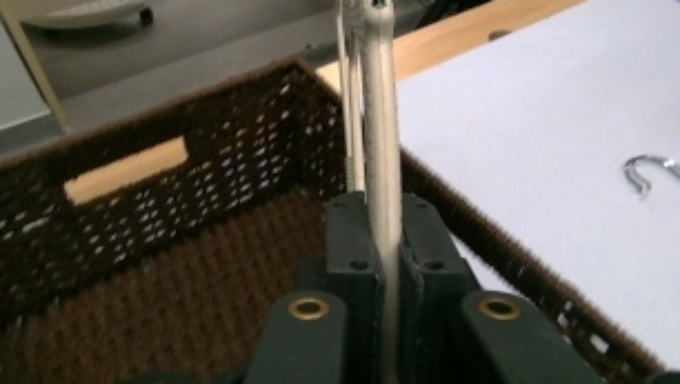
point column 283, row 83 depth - 13.5 in
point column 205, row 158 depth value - 13.4 in
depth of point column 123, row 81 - 60.2 in
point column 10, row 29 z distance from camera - 45.5 in
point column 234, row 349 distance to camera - 12.1 in
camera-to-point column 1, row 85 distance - 46.8 in
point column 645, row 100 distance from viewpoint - 20.4 in
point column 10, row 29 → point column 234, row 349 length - 48.4 in
